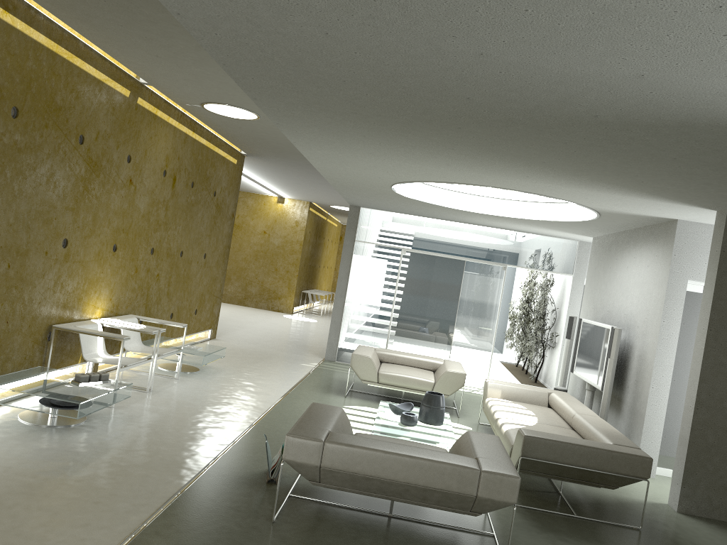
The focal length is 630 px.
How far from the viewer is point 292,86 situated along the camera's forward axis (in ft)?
12.5

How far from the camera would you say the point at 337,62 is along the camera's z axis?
10.6 ft

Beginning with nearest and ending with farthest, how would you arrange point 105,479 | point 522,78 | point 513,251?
1. point 522,78
2. point 105,479
3. point 513,251

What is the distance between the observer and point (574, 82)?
2.96 meters

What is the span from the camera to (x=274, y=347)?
11.3 metres

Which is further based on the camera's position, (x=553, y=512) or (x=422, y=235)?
(x=422, y=235)

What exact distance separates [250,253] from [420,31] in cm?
1600

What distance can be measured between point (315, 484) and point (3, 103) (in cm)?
371

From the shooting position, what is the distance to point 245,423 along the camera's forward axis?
6.12m

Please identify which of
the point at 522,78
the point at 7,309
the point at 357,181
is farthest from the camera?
the point at 357,181

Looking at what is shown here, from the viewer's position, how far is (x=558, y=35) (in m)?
2.46

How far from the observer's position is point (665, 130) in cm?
350

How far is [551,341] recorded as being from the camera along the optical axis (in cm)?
1132

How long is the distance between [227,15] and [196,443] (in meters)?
3.64

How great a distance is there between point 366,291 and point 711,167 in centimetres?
710

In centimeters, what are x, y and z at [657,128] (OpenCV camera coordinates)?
(163, -79, 348)

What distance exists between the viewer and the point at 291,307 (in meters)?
18.1

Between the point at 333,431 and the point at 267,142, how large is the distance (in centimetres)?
619

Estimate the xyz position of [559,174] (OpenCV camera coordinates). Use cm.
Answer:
(162, -81, 519)

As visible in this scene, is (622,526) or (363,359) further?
(363,359)

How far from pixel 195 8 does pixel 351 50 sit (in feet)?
2.40

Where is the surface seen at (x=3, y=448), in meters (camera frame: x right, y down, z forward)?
(-2.55, 1.25, 4.47)
